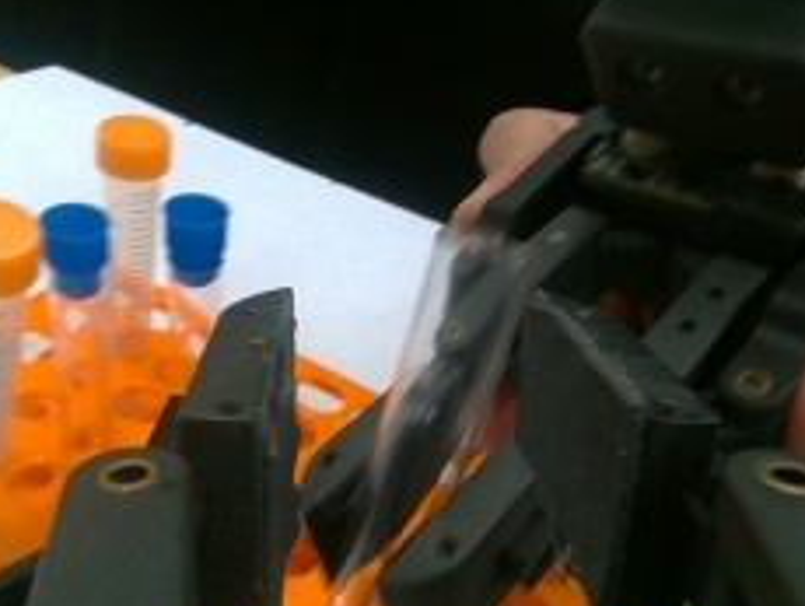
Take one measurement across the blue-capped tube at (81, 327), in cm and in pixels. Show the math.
Actual size ≈ 1.4 cm
Edges: (54, 329), (110, 325)
Size in pixels = √((110 - 54)² + (329 - 325)²) = 56 px
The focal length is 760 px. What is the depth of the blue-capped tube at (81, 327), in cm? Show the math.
Distance from the camera = focal length · actual size / size in pixels = 760 · 1.4 / 56 = 19.0 cm
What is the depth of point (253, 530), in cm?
7.5
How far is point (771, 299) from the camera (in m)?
0.13
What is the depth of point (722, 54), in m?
0.12
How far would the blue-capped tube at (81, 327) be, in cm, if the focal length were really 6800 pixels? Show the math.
Distance from the camera = focal length · actual size / size in pixels = 6800 · 1.4 / 56 = 170.0 cm
